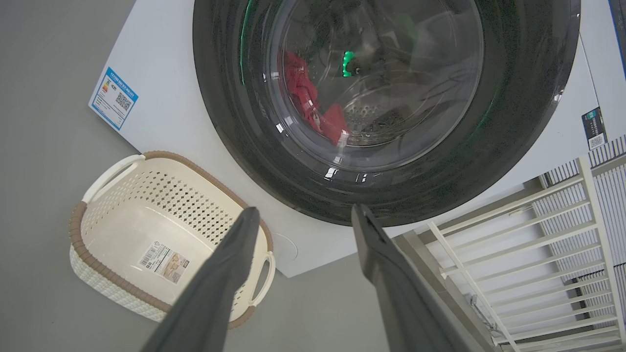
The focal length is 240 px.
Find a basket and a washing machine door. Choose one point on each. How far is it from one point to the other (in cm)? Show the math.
Basket: at (161, 195), depth ≈ 44.8 cm
Washing machine door: at (518, 127), depth ≈ 29.3 cm
Gap in the image plane ≈ 55.3 cm
Depth gap = 44.8 − 29.3 = 15.5 cm
Total distance = √(gap in the image plane² + depth gap²) = √(55.3² + 15.5²) = 57.4 cm
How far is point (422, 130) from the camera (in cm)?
37.4
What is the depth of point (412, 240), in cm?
141.3
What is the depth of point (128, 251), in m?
0.388
